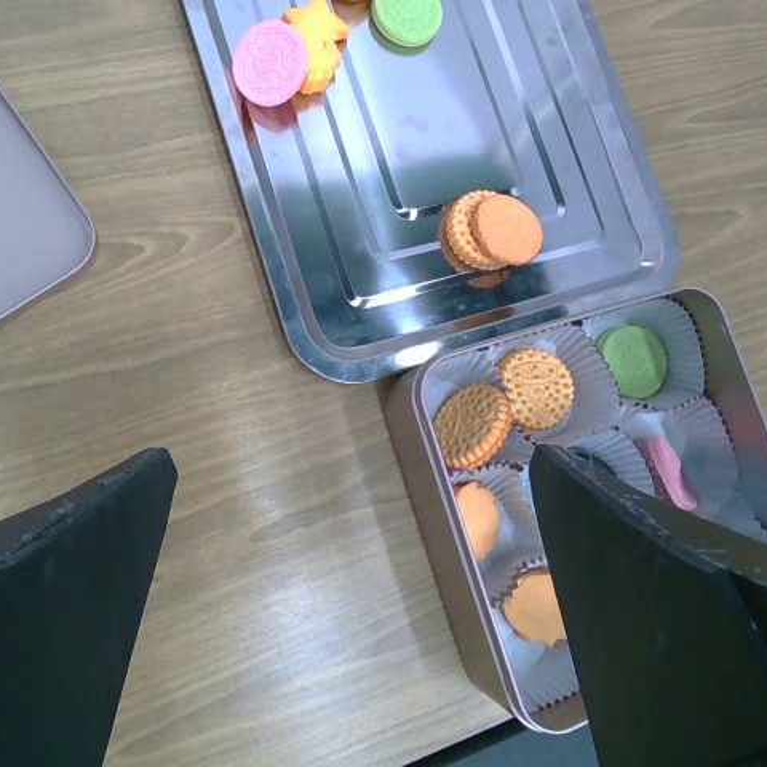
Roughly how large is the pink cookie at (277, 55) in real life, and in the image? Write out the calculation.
Real span ~ 4.5 cm
Opposite edges: (241, 92), (300, 33)
Span in pixels = sqrt((300 - 241)**2 + (92 - 33)**2) = 83 px
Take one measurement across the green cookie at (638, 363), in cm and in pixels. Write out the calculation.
Real span ~ 4.3 cm
Opposite edges: (620, 328), (653, 392)
Span in pixels = sqrt((653 - 620)**2 + (392 - 328)**2) = 72 px
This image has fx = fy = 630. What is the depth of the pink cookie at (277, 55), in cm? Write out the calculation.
Depth = focal length * real span / span in pixels = 630 * 4.5 / 83 = 34.2 cm
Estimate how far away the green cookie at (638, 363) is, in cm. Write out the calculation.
Depth = focal length * real span / span in pixels = 630 * 4.3 / 72 = 37.6 cm
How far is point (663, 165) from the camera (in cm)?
42.1
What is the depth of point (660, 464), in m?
0.351
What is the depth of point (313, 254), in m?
0.354
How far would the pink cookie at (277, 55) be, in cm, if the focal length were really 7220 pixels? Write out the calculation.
Depth = focal length * real span / span in pixels = 7220 * 4.5 / 83 = 391.4 cm
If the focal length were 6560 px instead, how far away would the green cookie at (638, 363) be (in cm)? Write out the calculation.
Depth = focal length * real span / span in pixels = 6560 * 4.3 / 72 = 391.8 cm
